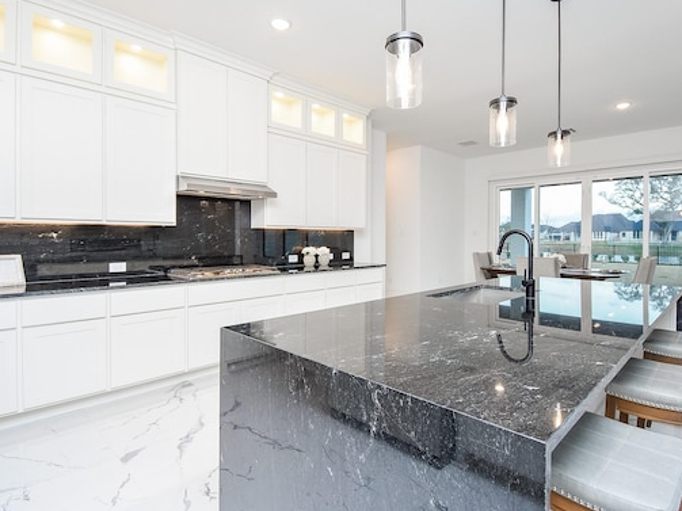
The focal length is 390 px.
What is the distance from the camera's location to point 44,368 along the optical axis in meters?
2.54

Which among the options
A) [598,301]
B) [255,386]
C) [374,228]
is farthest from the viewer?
[374,228]

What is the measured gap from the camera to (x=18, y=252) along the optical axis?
2.91m

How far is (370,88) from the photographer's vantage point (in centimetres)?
419

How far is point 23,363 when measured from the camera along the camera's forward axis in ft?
8.11

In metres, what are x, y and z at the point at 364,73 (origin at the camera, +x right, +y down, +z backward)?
(0.24, -1.81, -3.83)

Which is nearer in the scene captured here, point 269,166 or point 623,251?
point 269,166

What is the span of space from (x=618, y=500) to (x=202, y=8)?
3418 mm

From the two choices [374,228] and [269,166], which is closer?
[269,166]

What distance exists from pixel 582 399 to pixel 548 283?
202 cm

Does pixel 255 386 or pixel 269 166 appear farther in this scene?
pixel 269 166

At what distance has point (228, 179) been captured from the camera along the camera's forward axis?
358 cm

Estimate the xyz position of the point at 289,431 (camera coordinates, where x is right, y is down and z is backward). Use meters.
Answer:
(-0.14, 0.48, -1.11)

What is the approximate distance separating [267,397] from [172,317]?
2.13 m

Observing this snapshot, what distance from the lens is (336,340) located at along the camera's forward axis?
3.97 ft

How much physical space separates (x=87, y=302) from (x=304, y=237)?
2.46m

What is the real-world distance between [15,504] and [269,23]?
10.5 feet

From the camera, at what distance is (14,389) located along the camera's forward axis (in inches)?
96.6

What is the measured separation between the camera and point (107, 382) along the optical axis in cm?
277

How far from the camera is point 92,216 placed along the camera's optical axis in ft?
9.66

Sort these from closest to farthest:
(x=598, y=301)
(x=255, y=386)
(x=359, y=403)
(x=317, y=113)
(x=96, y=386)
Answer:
(x=359, y=403) → (x=255, y=386) → (x=598, y=301) → (x=96, y=386) → (x=317, y=113)

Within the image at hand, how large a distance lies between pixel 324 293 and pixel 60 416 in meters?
2.26

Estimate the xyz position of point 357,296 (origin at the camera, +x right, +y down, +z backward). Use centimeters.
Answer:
(20, 46, -445)
